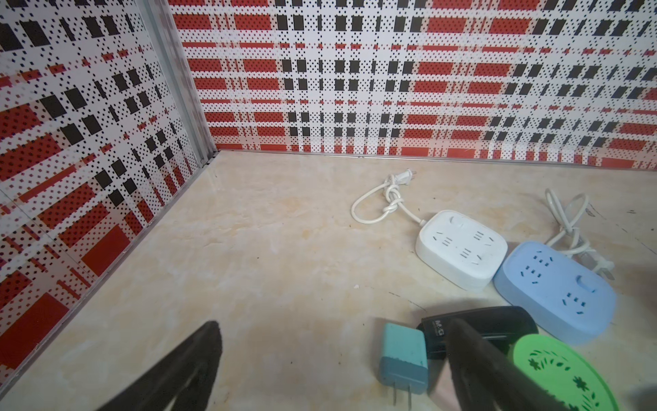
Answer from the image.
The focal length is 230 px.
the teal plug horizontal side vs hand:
Right
